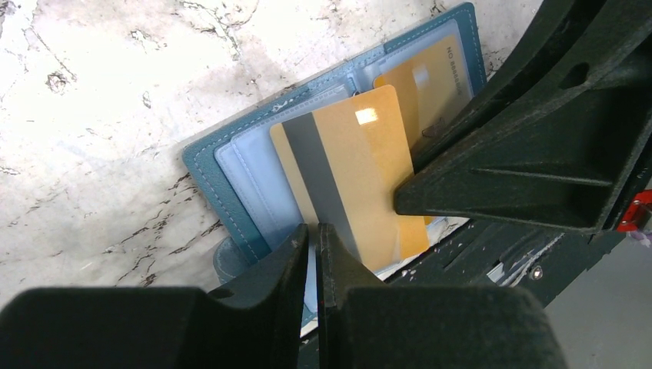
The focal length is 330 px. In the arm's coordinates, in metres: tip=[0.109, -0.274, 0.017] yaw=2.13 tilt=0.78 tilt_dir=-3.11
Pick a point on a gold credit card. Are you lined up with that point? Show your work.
Gold credit card: at (340, 145)
Where the gripper would land, going straight down: (304, 223)
Offset right in the picture ≈ 0.010 m
Offset up in the picture ≈ 0.039 m
Picture right, in the arm's axes = (cos(yaw), sin(yaw)) = (cos(2.13), sin(2.13)) = (-0.531, 0.848)
Picture up, in the arm's axes = (-sin(yaw), cos(yaw)) = (-0.848, -0.531)
Move = offset right · picture right + offset up · picture up = 0.010 · (-0.531, 0.848) + 0.039 · (-0.848, -0.531) = (-0.038, -0.012) m
Goal = tip + move = (0.109, -0.274) + (-0.038, -0.012) = (0.071, -0.286) m
Distance to move = √((-0.038)² + (-0.012)²) = 0.040 m
Lined up (within 0.02 m)? 0.040 ≥ 0.02, so no
